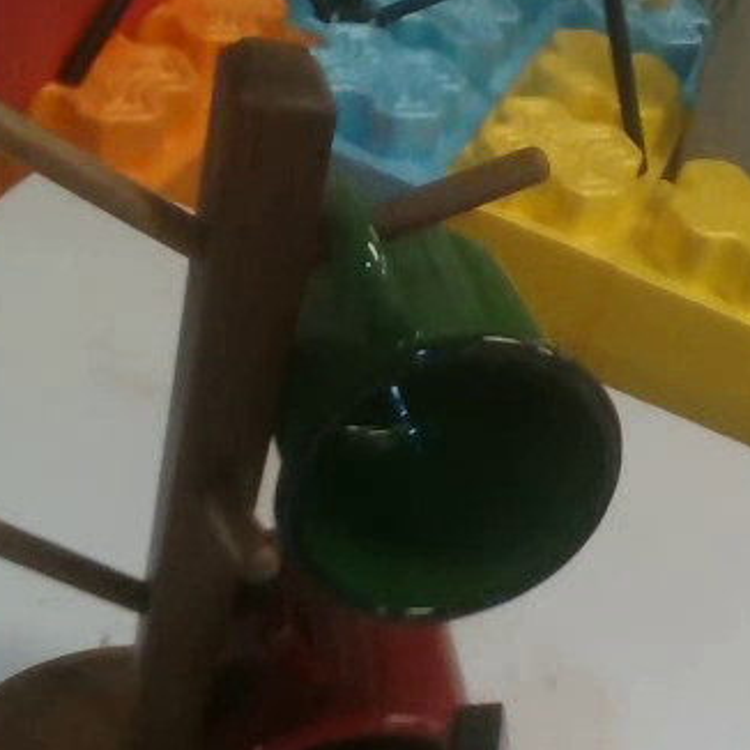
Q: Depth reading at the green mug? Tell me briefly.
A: 40.7 cm from the camera.
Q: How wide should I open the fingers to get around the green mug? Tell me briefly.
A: Best guess: 8.6 cm.
